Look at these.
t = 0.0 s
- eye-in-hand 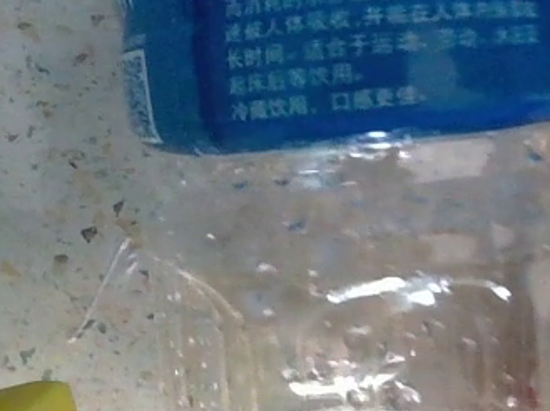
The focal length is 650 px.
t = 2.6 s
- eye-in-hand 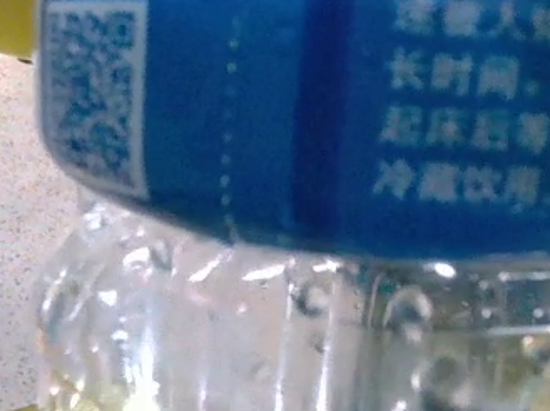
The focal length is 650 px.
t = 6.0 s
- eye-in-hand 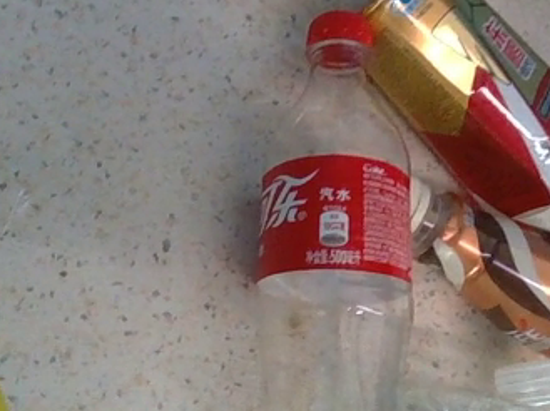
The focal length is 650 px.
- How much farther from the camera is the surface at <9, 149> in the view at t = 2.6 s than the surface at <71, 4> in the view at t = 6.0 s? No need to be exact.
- 24 cm
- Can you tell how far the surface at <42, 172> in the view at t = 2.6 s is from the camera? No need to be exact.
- 52 cm
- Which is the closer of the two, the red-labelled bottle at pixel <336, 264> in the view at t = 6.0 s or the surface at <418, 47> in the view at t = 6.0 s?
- The red-labelled bottle at pixel <336, 264> in the view at t = 6.0 s
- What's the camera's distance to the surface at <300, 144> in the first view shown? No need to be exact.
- 7 cm
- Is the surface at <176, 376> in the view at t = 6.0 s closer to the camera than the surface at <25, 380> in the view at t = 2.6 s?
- Yep
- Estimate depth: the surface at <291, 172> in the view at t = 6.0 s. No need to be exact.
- 25 cm
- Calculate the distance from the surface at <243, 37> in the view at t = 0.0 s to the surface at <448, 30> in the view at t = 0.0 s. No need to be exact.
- 2 cm
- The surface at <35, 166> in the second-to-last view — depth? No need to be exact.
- 52 cm
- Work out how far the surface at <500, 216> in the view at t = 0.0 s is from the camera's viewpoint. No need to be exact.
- 14 cm
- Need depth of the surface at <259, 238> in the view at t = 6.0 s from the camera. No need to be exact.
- 26 cm
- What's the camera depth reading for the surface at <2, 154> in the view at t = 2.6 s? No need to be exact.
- 51 cm
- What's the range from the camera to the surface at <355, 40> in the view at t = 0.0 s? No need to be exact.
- 6 cm
